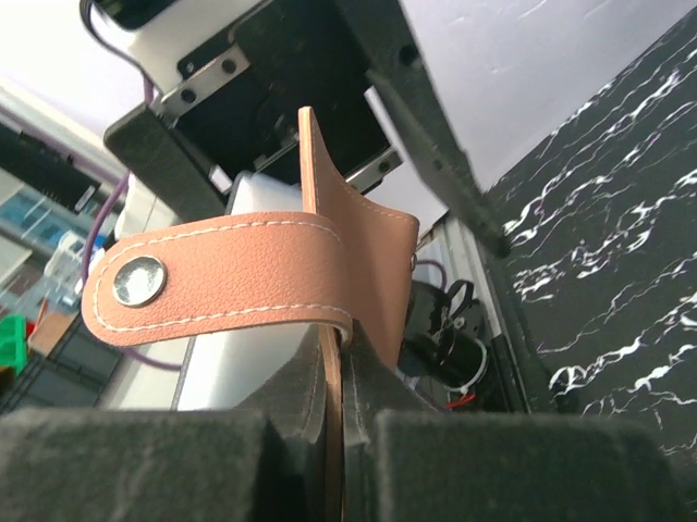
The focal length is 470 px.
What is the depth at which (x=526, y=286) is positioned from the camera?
21.56 inches

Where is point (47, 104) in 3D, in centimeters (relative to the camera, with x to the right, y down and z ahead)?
(-43.8, -22.7, 67.6)

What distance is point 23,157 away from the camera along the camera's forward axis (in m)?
0.82

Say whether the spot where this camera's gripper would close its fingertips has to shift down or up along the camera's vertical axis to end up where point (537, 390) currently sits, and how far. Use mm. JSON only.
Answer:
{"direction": "down", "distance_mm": 105}

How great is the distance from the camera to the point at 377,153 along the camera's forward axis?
0.757 feet

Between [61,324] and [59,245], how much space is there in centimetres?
63.1

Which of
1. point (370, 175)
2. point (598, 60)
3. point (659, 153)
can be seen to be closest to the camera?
point (370, 175)

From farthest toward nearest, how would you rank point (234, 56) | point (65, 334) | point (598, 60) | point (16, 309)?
point (16, 309) → point (65, 334) → point (598, 60) → point (234, 56)

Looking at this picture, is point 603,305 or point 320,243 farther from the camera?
point 603,305

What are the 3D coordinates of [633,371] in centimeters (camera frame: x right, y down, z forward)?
(23.5, 9.1, 38.9)

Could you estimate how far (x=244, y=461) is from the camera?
0.107ft

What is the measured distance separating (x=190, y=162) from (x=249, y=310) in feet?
0.39

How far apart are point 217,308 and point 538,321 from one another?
484 mm

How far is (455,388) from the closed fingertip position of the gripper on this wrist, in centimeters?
40.7

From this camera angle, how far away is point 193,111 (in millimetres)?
191

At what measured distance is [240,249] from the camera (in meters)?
0.08

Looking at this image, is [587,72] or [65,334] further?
[65,334]

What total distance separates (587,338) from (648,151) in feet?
0.74

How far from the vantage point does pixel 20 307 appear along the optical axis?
256.9cm

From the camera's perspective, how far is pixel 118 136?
171 millimetres

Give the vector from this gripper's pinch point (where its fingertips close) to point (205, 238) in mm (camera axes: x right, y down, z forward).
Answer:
(-21, -24, -66)

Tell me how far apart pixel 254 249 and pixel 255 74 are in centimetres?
12.8

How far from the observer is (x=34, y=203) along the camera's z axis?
3.02m

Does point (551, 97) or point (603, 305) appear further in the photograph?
point (551, 97)

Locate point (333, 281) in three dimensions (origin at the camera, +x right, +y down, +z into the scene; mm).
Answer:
(-3, 4, 90)

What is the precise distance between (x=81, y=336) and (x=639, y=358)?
2.45 m

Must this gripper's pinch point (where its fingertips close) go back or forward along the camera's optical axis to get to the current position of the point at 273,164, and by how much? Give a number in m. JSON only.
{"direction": "forward", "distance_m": 0.057}
